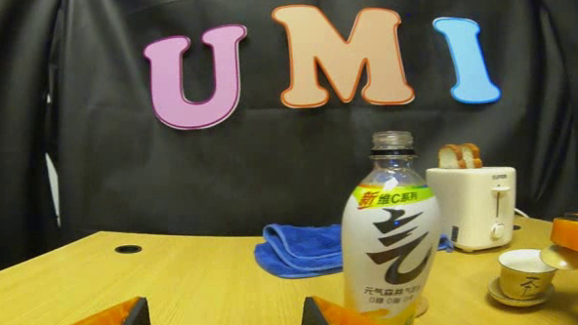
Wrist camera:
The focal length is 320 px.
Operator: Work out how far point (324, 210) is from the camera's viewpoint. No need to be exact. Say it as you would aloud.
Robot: Seventy-eight centimetres.
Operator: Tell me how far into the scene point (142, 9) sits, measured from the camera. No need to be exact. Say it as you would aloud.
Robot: Seventy-eight centimetres.
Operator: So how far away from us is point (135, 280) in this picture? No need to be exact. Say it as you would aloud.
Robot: Thirty-seven centimetres.
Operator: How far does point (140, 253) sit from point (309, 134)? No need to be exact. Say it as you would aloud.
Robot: Fifty centimetres.
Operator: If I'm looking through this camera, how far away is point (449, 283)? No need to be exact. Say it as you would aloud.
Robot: Thirty-seven centimetres.
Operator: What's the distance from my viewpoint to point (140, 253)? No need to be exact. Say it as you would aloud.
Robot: Fifty-one centimetres.
